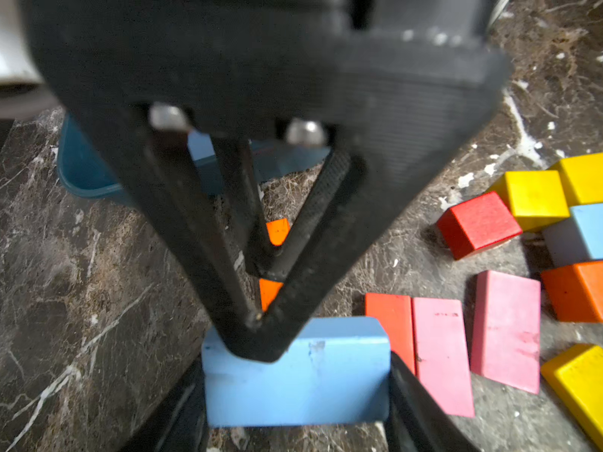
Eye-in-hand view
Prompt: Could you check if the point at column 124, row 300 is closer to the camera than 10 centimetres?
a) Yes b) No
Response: b)

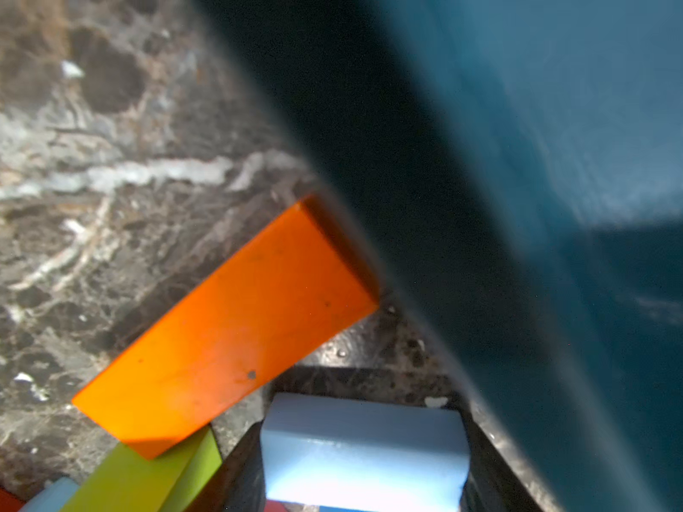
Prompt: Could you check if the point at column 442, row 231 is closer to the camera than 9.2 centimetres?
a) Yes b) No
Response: a)

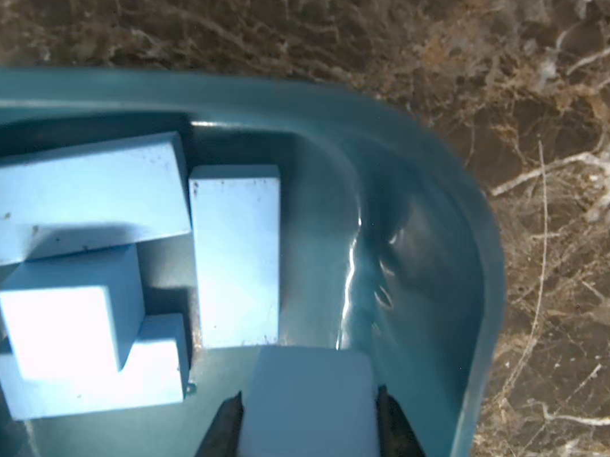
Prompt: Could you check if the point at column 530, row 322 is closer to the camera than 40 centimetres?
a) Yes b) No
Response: a)

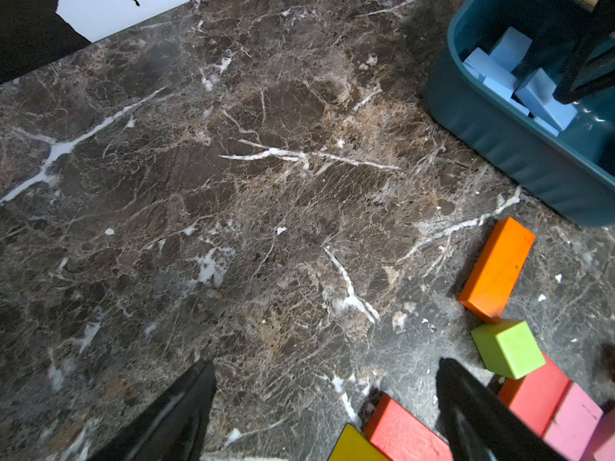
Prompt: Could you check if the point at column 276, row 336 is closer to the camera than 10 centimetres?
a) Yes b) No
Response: b)

